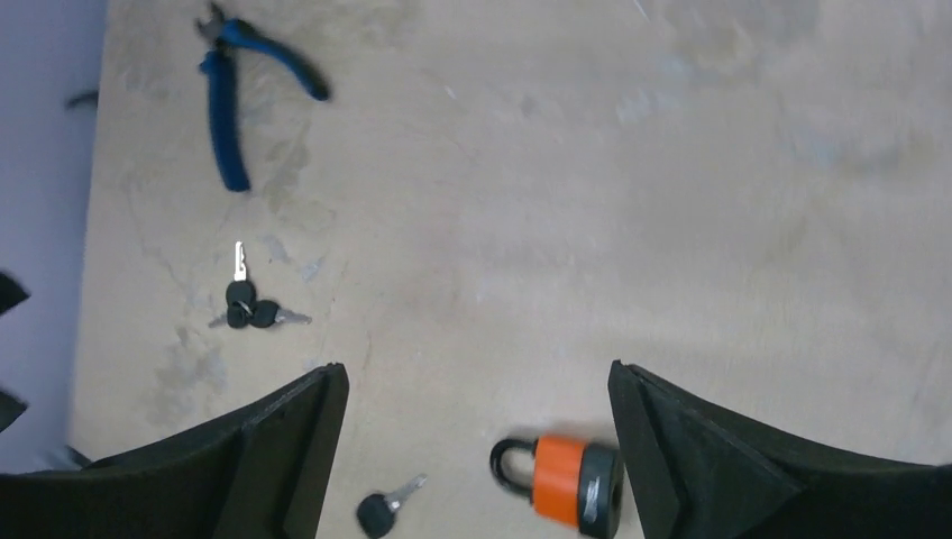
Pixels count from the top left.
Taking the orange padlock @ (573, 494) as reference, does the key @ (268, 314) lie to the right or left of it in the picture?
=> left
When the orange padlock @ (573, 494) is moved to the key @ (268, 314), is the motion up or down in the image?
=> up
In comparison to the orange padlock @ (573, 494), how is the key @ (268, 314) placed relative to the camera: farther or closer?
=> farther
